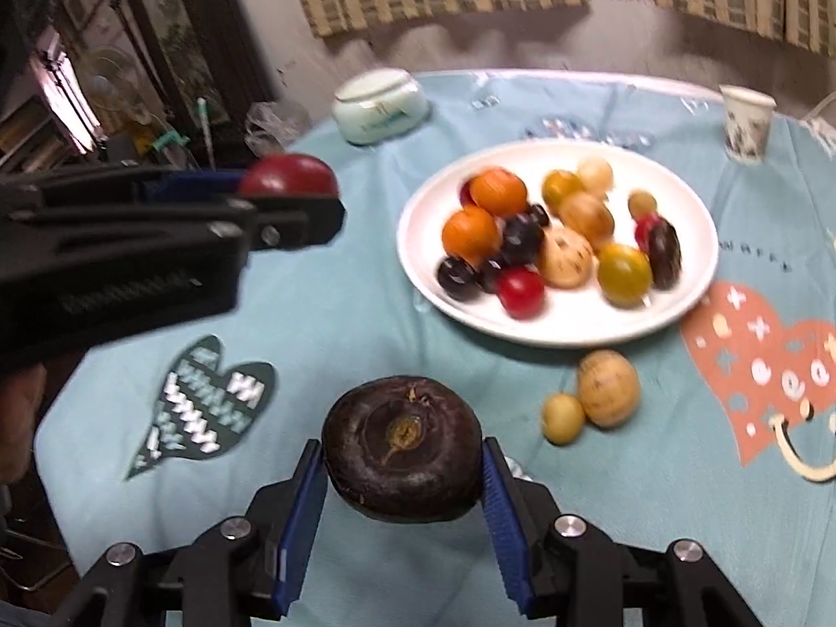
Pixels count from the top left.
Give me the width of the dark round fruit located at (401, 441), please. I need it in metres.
0.044

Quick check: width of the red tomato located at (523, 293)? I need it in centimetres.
3.1

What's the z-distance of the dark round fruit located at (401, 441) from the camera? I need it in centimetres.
11.0

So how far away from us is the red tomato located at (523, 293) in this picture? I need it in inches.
10.0

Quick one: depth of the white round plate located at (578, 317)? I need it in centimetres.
25.7

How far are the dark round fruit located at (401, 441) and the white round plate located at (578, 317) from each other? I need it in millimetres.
193

